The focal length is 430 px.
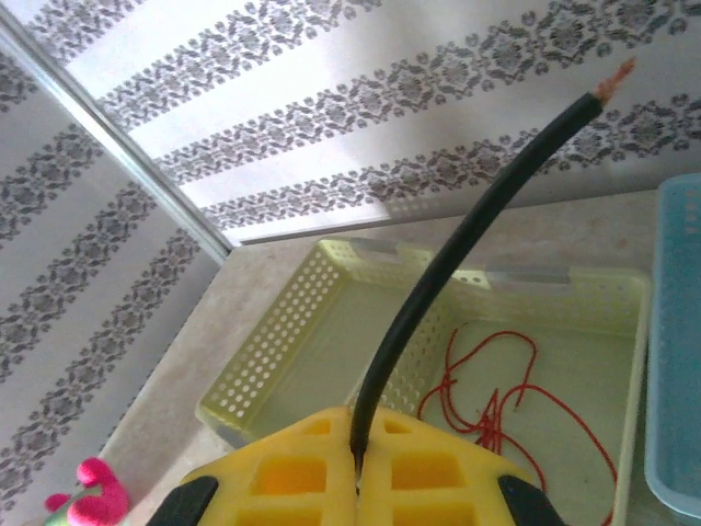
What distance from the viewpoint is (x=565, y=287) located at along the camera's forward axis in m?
0.402

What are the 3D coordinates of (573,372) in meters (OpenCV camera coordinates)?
(0.213, 0.100, 0.409)

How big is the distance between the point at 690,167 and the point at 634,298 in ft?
0.768

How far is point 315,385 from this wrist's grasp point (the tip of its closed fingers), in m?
0.487

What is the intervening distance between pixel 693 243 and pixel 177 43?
2.260ft

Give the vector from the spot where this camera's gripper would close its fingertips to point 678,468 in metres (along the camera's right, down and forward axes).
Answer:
(0.249, 0.117, 0.231)

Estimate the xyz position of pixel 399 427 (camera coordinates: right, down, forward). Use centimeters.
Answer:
(0.9, 3.0, 8.1)

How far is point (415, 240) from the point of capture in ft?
2.168

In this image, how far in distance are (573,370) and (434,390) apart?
0.139 m

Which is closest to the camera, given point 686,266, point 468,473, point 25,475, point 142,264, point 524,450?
point 468,473

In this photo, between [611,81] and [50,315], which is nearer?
[611,81]

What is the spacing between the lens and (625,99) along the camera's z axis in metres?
0.458

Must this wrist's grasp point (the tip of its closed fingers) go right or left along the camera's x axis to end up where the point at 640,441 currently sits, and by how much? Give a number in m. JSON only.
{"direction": "right", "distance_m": 0.230}

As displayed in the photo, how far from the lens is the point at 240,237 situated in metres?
0.953

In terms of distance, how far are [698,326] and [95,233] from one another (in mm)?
886

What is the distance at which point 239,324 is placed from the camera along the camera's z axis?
0.750 metres

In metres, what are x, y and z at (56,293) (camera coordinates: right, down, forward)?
(-0.503, 0.044, 0.729)

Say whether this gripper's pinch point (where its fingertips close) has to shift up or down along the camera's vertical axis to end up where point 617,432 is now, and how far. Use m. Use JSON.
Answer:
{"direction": "down", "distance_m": 0.103}

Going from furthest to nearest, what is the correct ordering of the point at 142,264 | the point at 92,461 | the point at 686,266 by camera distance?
the point at 142,264
the point at 92,461
the point at 686,266

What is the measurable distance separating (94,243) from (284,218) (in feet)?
1.144

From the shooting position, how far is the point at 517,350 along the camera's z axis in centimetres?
45.3

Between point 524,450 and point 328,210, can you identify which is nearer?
point 524,450

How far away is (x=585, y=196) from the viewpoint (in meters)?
0.564

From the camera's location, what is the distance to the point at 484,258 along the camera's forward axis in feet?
1.865

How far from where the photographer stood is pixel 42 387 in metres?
0.704

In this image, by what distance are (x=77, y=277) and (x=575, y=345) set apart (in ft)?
2.573
